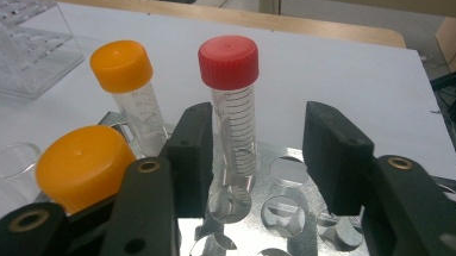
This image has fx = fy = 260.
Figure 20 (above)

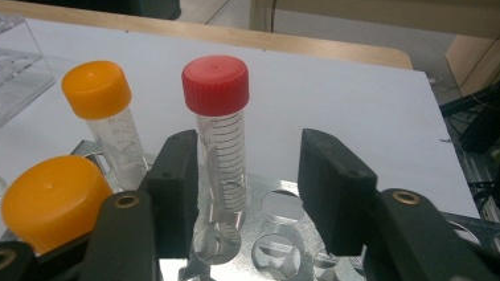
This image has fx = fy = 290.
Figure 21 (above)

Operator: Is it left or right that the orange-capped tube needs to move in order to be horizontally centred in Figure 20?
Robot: Right.
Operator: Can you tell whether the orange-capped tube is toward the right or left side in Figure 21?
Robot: Left.
